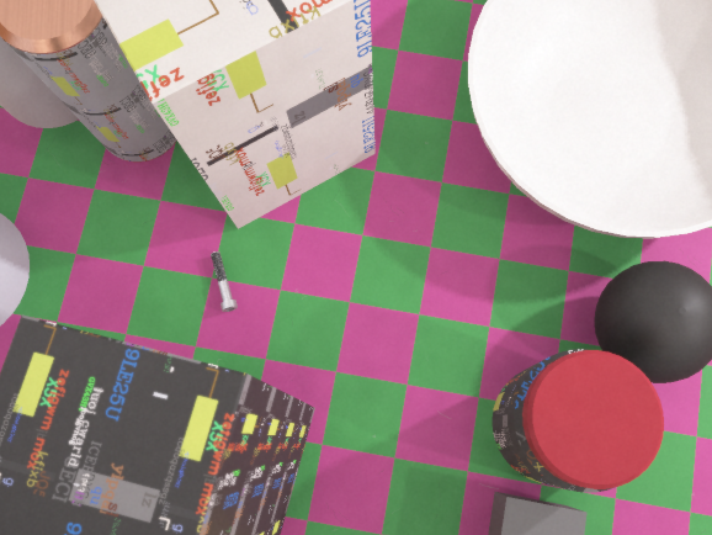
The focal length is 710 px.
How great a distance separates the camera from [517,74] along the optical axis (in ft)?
1.460

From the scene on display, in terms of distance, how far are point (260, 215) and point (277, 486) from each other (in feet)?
0.561

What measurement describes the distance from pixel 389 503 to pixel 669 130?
0.285m

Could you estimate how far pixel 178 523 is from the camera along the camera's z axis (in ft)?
0.657

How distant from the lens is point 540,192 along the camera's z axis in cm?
41.1

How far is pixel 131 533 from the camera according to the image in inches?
7.88

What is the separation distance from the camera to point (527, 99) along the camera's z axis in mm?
447

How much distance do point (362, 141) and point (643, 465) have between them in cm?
23.2

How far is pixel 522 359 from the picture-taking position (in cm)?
41.4

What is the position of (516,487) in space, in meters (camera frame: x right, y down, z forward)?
(0.091, 0.124, 0.397)

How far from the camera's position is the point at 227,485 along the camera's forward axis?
8.69 inches

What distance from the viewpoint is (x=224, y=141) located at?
335mm

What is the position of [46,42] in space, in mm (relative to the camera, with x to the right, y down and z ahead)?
(-137, -99, 324)
